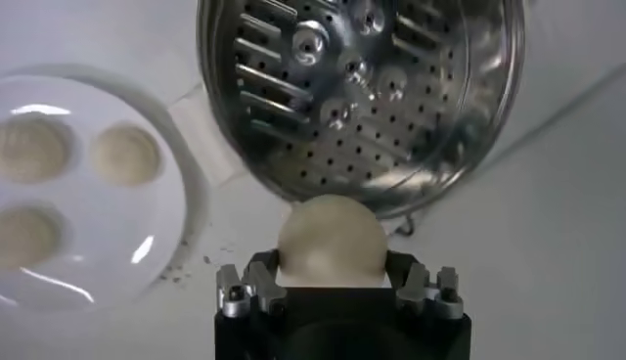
The camera depth at the bun at 333,242 is 9 inches.
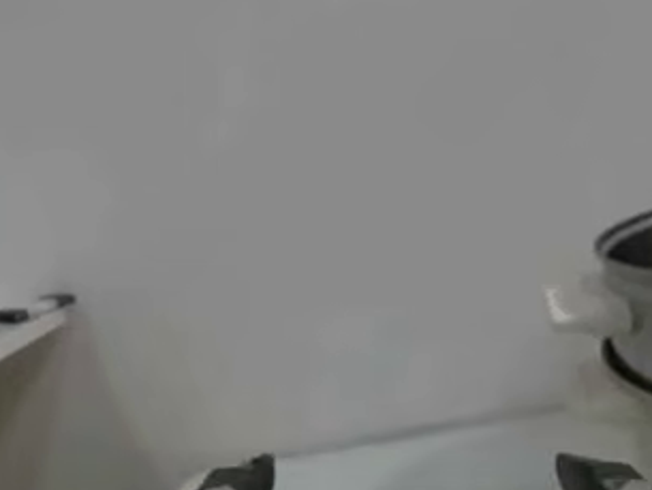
The camera depth at point 56,71 is 29 inches.
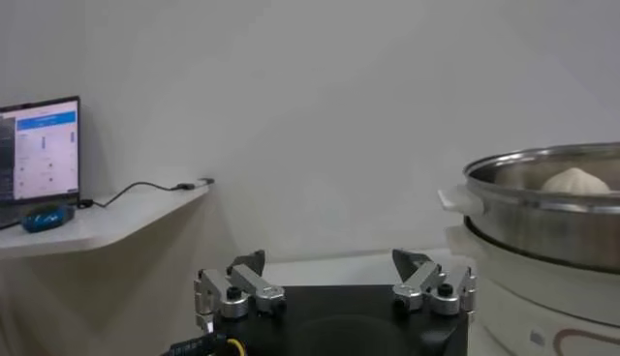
The camera depth at the lit screen at 39,146 is 29 inches.
